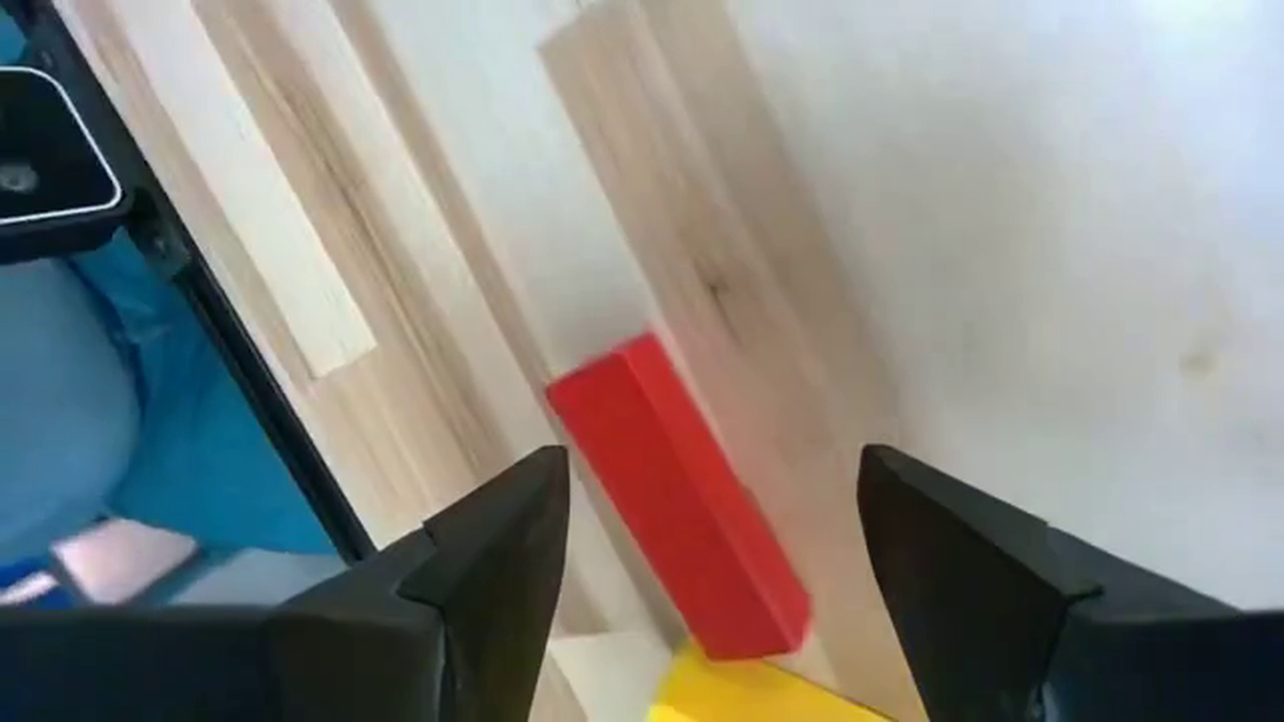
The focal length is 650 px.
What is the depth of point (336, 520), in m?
0.223
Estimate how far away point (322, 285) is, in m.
0.179
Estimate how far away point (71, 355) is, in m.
0.531
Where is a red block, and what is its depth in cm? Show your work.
Position in the image: (622, 400)
Endpoints: (597, 359), (771, 652)
Apparent span = √((771 - 597)² + (652 - 359)²) = 341 px
Real span ≈ 7.2 cm
Depth = focal length · real span / apparent span = 650 · 7.2 / 341 = 13.7 cm
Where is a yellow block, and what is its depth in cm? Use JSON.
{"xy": [715, 690], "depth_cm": 15.0}
